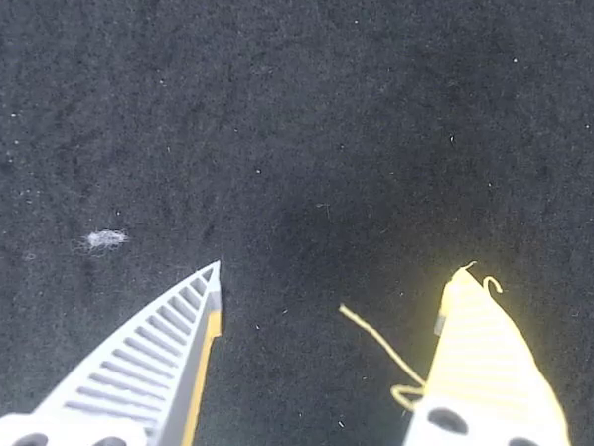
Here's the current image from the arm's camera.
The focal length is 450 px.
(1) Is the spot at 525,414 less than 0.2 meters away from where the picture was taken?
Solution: yep
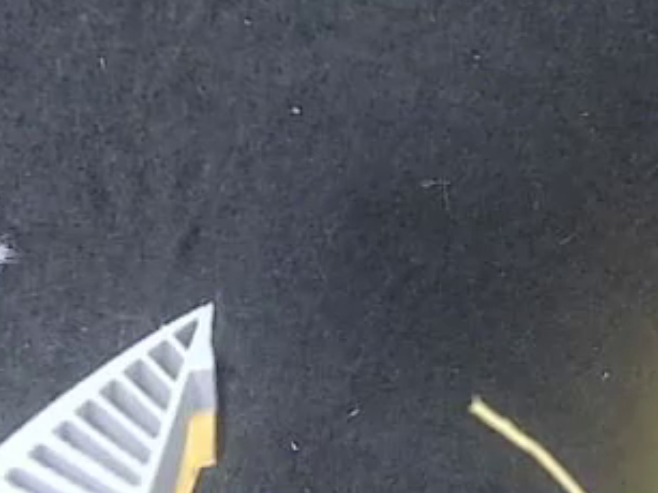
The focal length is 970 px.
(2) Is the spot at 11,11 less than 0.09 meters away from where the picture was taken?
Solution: nope
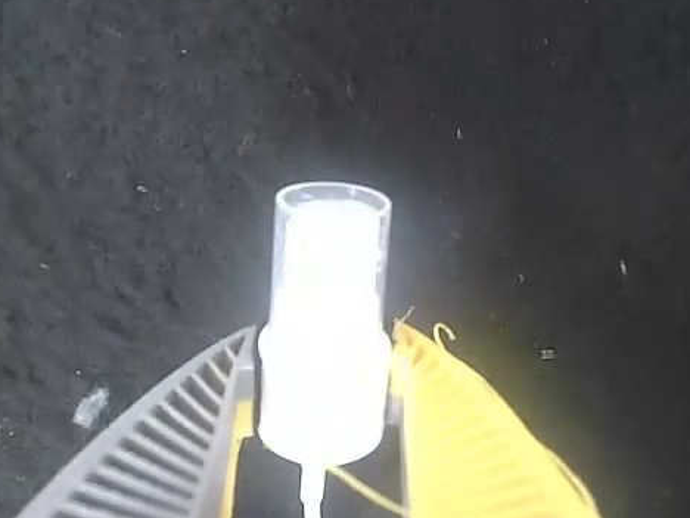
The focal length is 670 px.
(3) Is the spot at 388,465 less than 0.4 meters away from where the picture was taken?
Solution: yep
